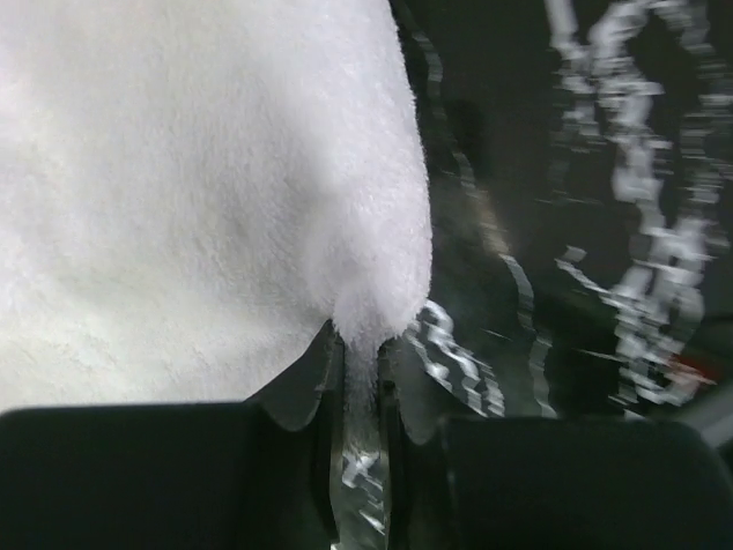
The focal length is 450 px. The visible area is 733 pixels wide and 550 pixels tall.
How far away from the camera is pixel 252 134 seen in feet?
0.490

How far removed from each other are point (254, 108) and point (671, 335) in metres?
0.245

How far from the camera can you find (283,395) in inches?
3.37

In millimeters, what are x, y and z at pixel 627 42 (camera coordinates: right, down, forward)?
(112, -100, 192)

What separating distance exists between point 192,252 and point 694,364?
0.278 m

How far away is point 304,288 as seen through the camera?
5.97 inches

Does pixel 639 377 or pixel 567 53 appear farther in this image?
pixel 639 377

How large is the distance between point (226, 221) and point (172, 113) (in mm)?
39

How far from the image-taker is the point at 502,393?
0.227m

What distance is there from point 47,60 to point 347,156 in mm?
98

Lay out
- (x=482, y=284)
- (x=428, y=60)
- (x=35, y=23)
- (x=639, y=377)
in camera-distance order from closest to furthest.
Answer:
(x=35, y=23), (x=428, y=60), (x=482, y=284), (x=639, y=377)

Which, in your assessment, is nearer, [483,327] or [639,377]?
[483,327]

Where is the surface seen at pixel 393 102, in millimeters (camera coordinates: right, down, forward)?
(9, -58, 150)

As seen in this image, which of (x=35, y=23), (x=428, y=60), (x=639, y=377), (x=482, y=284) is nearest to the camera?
(x=35, y=23)

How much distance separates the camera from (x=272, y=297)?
15.6 cm

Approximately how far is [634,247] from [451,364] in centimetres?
11.0

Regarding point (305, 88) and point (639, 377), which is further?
point (639, 377)

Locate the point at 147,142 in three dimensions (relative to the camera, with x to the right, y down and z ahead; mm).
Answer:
(-73, -44, 150)

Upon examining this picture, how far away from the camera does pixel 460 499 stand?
0.032m

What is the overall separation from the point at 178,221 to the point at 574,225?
172 millimetres

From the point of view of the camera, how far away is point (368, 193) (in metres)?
0.143

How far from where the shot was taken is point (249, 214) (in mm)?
154

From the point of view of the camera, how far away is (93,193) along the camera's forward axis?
15.3cm
